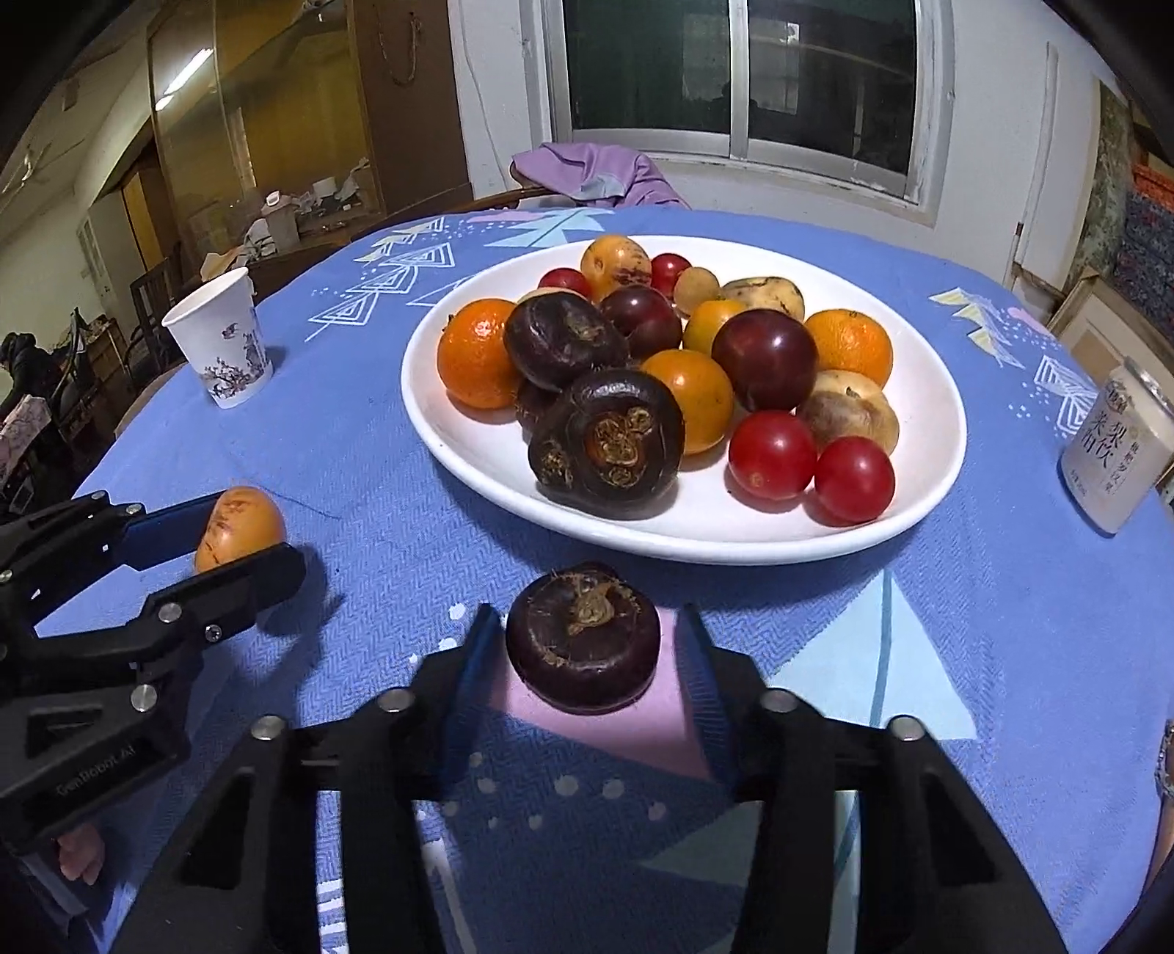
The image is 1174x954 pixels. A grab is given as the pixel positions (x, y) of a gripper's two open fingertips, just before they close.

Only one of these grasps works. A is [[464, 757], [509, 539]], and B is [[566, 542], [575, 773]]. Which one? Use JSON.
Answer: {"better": "B", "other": "slips"}

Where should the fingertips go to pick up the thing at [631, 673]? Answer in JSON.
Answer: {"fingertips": [[562, 760], [602, 546]]}

